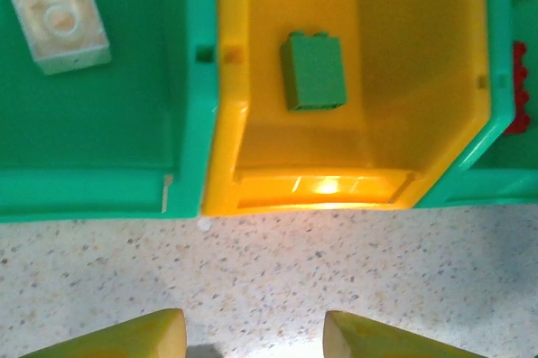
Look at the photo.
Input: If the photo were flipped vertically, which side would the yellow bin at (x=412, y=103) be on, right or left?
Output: right
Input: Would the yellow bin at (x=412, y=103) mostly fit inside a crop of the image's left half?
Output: no
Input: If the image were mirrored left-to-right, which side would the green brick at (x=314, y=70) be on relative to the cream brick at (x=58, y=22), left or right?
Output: left
